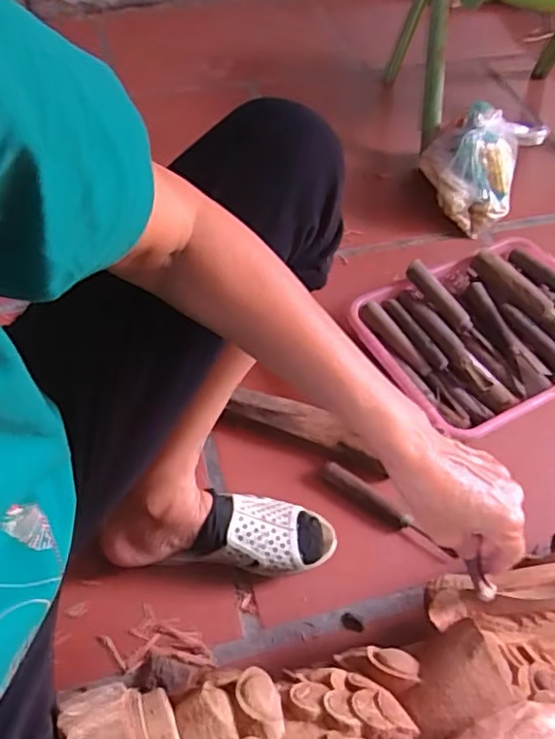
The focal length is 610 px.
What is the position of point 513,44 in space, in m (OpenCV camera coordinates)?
(0.540, -0.743, 1.386)

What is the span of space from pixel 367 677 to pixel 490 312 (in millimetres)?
497

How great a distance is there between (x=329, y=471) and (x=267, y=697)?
0.319 metres

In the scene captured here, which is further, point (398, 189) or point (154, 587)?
point (398, 189)

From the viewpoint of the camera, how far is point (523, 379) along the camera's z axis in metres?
0.735

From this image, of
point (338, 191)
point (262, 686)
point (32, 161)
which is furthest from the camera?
point (338, 191)

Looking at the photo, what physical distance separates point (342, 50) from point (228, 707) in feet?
4.249

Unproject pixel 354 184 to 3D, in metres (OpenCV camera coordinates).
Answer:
(0.134, -0.321, 1.060)

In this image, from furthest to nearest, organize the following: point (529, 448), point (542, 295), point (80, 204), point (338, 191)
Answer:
point (542, 295) → point (529, 448) → point (338, 191) → point (80, 204)

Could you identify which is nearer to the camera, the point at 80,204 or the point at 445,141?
the point at 80,204

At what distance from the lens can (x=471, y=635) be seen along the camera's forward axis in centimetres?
45.3

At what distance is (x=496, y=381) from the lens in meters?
0.729

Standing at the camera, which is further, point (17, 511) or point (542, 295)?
point (542, 295)

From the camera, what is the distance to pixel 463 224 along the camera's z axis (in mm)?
980

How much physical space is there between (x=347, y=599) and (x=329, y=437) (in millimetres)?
179

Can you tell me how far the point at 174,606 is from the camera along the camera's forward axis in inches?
24.55

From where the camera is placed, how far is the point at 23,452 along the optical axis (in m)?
0.316

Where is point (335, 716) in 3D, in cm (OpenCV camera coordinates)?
(3.9, 23.3, 40.6)

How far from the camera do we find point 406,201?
1036 millimetres

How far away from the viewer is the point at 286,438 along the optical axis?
729 millimetres

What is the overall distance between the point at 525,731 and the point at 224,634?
324 millimetres

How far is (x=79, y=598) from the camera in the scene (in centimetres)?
62.5
